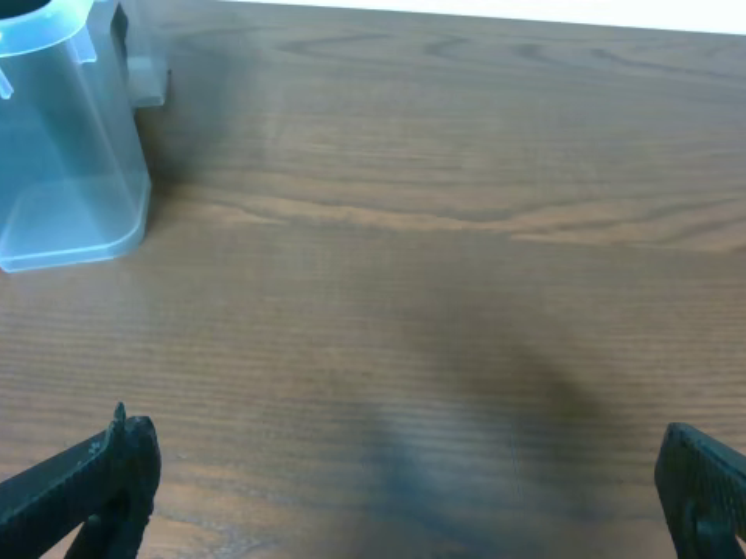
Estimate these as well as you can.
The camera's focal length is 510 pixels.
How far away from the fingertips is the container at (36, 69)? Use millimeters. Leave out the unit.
224
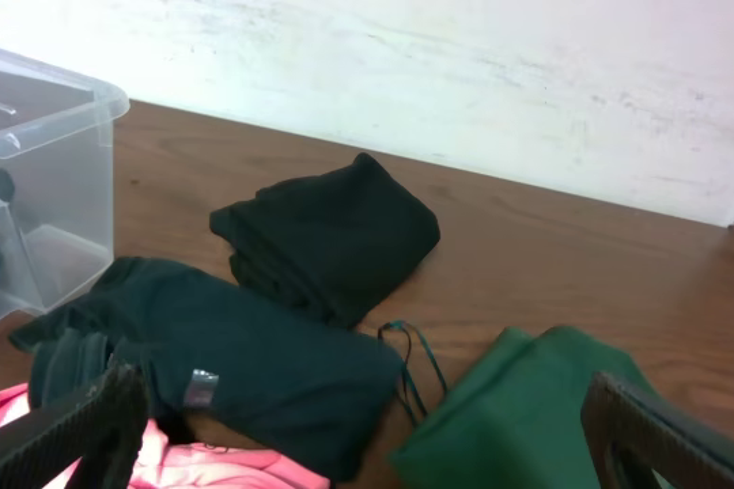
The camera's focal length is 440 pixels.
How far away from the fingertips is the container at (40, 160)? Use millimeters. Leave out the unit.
248
